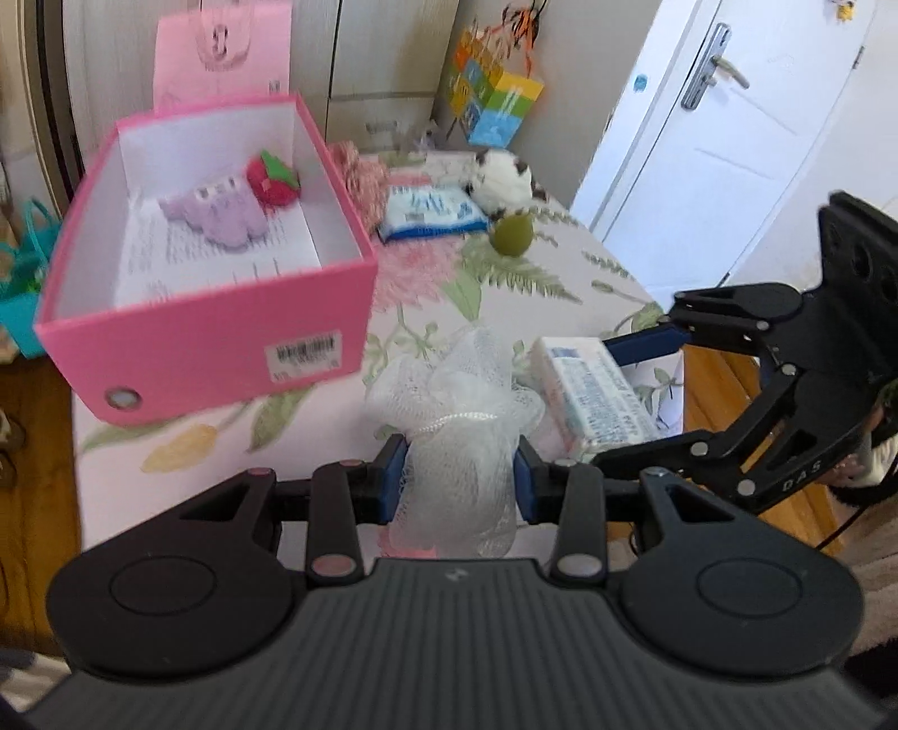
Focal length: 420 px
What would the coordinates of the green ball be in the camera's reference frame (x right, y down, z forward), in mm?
(61, -116, 421)
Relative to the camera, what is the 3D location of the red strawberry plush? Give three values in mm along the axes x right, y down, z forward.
(-182, -166, 370)
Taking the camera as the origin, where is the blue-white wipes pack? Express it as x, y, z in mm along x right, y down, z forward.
(-33, -140, 420)
